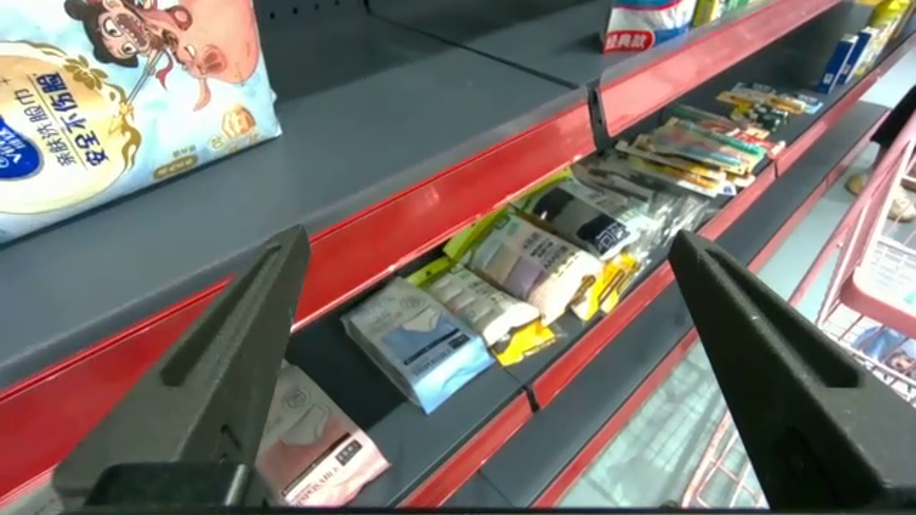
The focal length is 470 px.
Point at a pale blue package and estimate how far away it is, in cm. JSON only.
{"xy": [421, 344], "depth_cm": 65.5}
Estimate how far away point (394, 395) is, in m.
0.65
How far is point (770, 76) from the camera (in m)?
1.40
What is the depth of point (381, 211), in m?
0.27
